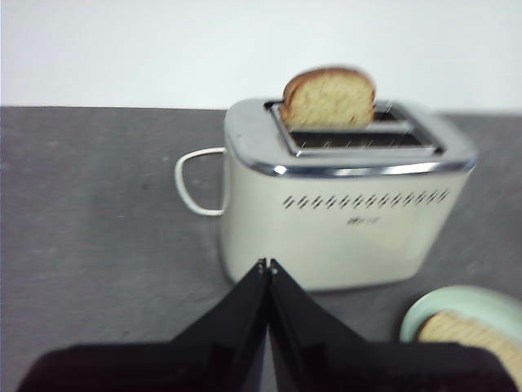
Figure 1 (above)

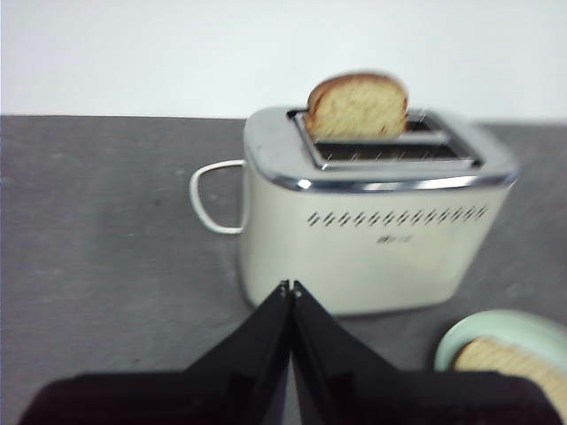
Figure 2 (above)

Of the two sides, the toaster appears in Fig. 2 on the right.
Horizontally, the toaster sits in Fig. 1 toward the right.
